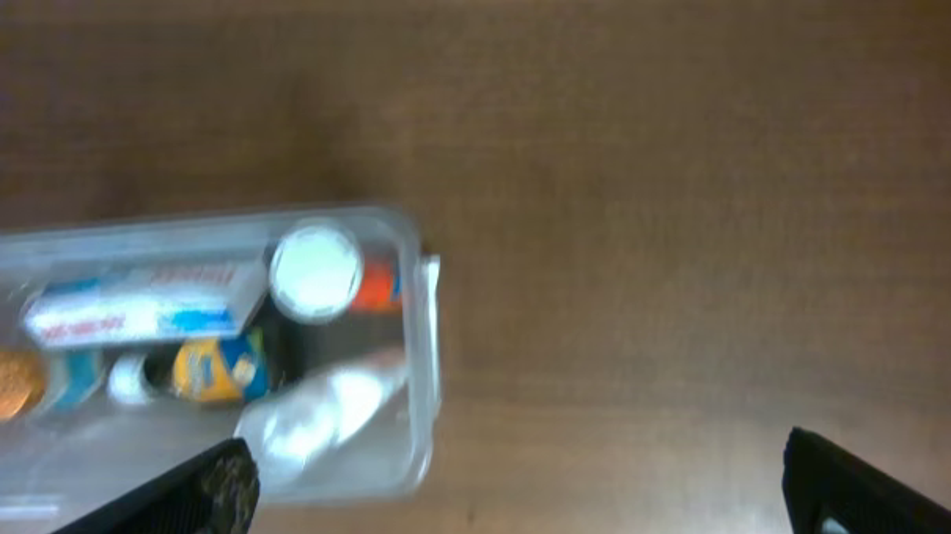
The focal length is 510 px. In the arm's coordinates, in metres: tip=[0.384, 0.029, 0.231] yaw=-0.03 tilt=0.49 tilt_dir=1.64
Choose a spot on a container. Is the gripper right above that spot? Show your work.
Container: pixel (82, 454)
Spot straight below the gripper: (519, 358)
Offset right in the image ≈ -0.295 m
Offset up in the image ≈ -0.071 m
Image right, in the arm's axes = (cos(yaw), sin(yaw)) = (cos(-0.03), sin(-0.03)) = (1.000, -0.030)
Image up, in the arm's axes = (-sin(yaw), cos(yaw)) = (0.030, 1.000)
Move = offset right · image right + offset up · image up = -0.295 · (1.000, -0.030) + (-0.071) · (0.030, 1.000) = (-0.297, -0.062) m
Target = tip + move = (0.384, 0.029) + (-0.297, -0.062) = (0.087, -0.033) m
Length of the move = √((-0.297)² + (-0.062)²) = 0.303 m
Lined up (within 0.02 m)? 0.303 ≥ 0.02, so no
